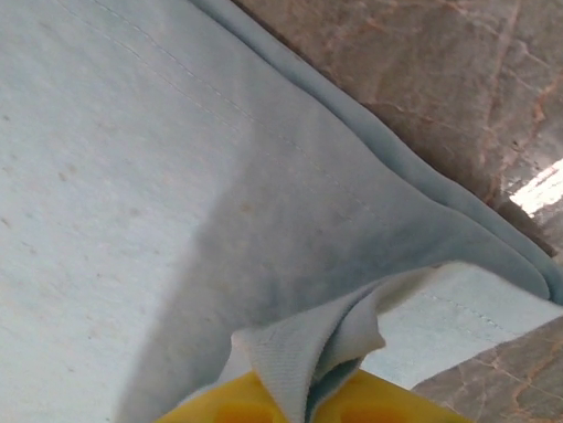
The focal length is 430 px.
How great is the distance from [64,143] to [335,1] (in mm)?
88

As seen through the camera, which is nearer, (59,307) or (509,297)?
(509,297)

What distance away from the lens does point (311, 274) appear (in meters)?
0.13

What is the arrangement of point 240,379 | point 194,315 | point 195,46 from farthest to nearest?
point 194,315
point 195,46
point 240,379

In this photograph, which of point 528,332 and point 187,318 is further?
point 187,318

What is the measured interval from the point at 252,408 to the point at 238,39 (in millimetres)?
78

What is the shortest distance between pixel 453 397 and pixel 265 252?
0.287 feet

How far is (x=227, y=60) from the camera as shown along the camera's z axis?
0.10 m

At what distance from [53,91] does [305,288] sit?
0.09m

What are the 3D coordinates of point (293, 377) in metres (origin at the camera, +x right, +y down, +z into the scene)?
(0.002, 0.028, 0.072)

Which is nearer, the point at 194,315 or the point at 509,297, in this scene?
the point at 509,297

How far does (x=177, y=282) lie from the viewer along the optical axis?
152 mm

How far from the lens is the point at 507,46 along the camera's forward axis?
0.288ft

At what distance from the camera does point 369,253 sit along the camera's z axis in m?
0.12

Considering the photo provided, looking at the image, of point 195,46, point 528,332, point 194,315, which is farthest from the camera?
point 194,315

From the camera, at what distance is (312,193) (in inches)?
4.63

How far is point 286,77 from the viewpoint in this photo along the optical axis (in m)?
0.10

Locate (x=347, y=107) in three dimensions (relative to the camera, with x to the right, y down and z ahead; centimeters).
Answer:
(1.6, -2.5, 10.3)

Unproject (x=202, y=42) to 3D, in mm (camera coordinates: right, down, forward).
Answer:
(-19, -40, 103)

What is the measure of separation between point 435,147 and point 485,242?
0.03 meters

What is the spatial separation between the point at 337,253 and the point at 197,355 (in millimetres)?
82

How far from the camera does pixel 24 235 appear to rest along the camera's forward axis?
0.519 ft

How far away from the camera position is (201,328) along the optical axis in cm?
16.3
